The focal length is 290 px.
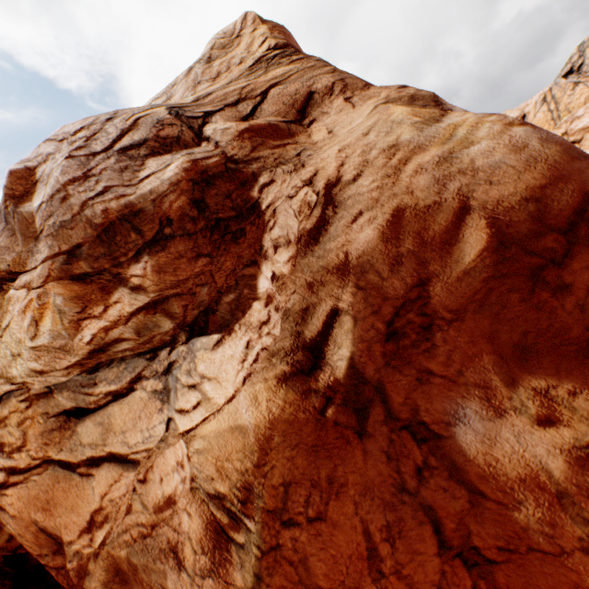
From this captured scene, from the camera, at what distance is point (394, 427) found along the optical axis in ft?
20.8

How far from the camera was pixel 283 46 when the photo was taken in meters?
14.4

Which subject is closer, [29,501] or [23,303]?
[29,501]

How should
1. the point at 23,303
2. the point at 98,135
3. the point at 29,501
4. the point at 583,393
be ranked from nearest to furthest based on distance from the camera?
the point at 583,393 < the point at 29,501 < the point at 23,303 < the point at 98,135

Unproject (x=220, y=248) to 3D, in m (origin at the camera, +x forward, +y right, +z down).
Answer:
(8.68, -2.18, -1.34)

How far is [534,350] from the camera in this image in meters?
6.10

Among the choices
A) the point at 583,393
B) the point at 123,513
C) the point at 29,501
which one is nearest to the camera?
the point at 583,393

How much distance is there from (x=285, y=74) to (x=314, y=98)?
2.79m

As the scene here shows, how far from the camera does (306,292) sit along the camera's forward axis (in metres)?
7.27

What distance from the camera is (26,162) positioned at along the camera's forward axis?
11688 mm

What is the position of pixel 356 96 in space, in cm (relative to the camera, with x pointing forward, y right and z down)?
(1066, 225, -718)

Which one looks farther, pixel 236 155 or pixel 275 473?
pixel 236 155

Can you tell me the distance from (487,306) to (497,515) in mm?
4077

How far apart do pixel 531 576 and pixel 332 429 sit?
4604 mm

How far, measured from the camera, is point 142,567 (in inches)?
259

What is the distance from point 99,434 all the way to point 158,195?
22.3 ft

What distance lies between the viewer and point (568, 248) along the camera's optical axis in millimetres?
5762

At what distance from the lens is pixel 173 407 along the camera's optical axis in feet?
23.1

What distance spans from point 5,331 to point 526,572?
15461 mm

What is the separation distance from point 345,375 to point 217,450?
3.12 m

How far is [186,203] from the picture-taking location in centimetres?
855

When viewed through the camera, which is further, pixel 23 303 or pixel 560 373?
pixel 23 303

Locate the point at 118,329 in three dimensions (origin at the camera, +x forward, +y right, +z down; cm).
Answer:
(879, -526, 103)
